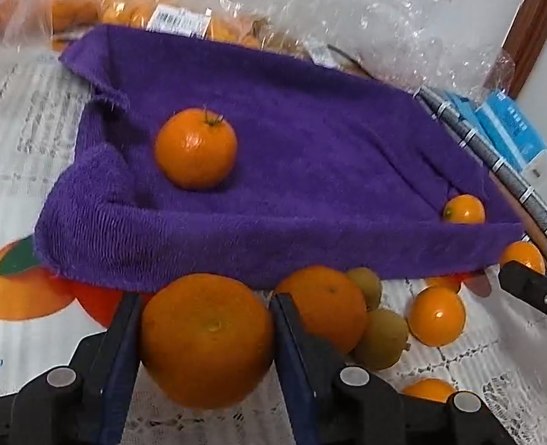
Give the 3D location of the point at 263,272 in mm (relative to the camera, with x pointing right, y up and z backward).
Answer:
(-4, -22, -170)

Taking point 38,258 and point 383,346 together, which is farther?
point 383,346

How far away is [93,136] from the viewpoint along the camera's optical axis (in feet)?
0.491

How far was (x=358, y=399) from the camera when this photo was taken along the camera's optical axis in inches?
2.85

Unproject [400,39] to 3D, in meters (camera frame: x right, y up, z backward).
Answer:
(0.189, 0.253, -0.489)

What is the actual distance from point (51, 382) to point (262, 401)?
94 mm

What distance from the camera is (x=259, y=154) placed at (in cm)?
25.4

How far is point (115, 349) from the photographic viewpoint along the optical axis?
0.081 m

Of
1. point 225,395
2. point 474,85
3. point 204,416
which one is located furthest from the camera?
point 474,85

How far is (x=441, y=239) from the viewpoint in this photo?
21.8cm

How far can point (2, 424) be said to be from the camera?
56 millimetres

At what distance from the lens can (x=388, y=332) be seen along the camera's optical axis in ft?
0.533

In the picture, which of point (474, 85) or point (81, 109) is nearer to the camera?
point (81, 109)

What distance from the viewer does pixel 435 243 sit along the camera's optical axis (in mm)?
218

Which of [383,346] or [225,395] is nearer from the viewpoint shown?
[225,395]

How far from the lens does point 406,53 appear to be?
0.494 meters

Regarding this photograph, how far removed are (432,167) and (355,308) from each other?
247mm

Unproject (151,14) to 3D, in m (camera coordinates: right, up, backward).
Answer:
(-0.114, 0.206, -0.330)

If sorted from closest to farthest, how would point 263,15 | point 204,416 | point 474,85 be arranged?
point 204,416
point 263,15
point 474,85

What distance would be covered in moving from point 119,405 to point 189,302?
0.117ft

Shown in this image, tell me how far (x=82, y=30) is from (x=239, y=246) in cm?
30.7

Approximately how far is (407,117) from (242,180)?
24.1 cm

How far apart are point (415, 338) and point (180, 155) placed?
15.9cm
